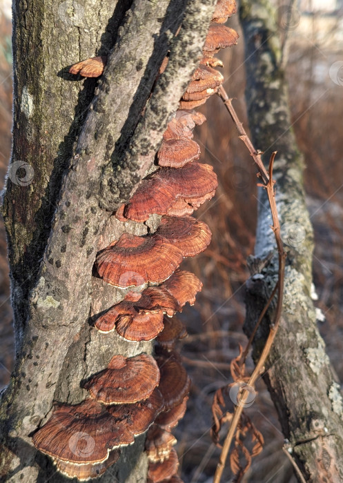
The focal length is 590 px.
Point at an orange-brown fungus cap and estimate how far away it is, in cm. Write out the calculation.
Pixel: (81, 433)
Endpoints: (33, 436), (130, 431)
Apparent span = √((130 - 33)² + (436 - 431)²) = 97 px
Physical span ≈ 4.7 cm
Depth = focal length × physical span / apparent span = 590 × 4.7 / 97 = 28.6 cm
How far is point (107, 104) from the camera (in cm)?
25.8
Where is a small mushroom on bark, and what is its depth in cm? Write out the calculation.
Pixel: (170, 190)
Endpoints: (119, 211), (214, 172)
Apparent span = √((214 - 119)² + (211 - 172)²) = 103 px
Physical span ≈ 5.2 cm
Depth = focal length × physical span / apparent span = 590 × 5.2 / 103 = 29.8 cm
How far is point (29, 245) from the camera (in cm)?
29.7
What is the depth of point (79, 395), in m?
0.296
